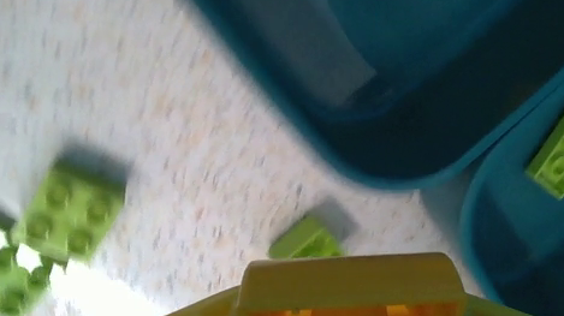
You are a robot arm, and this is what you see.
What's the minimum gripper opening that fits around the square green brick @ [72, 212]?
0.030 m
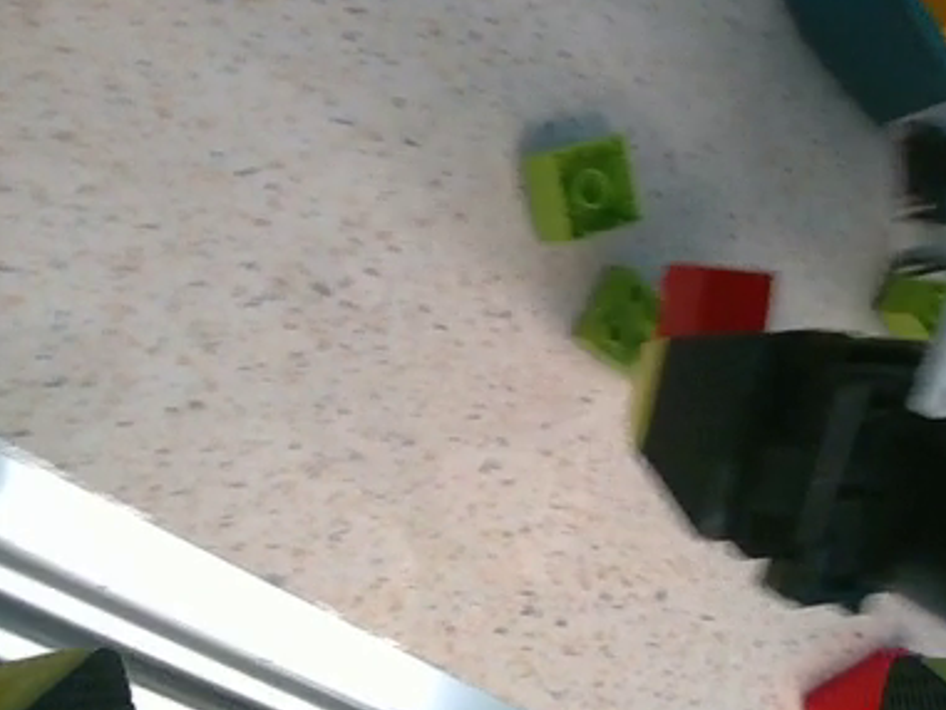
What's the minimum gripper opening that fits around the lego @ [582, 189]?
0.037 m
